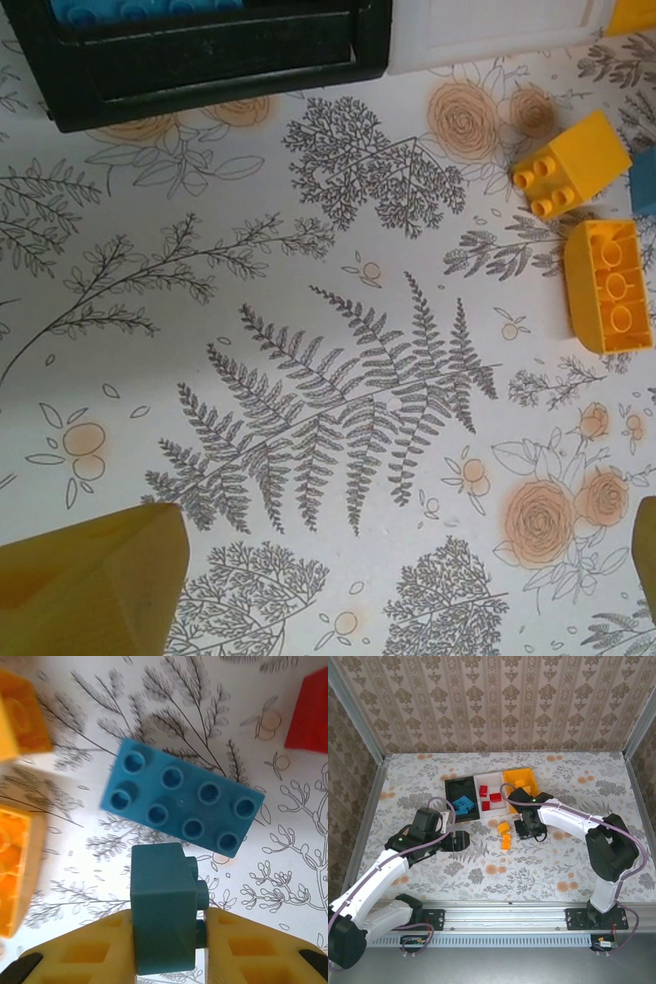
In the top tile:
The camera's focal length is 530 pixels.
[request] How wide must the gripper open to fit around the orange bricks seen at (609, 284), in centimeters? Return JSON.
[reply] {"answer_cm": 3.8}
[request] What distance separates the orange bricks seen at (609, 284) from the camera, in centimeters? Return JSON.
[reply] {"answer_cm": 26.3}
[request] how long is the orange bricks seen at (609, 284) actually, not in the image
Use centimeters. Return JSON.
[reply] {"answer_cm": 6.5}
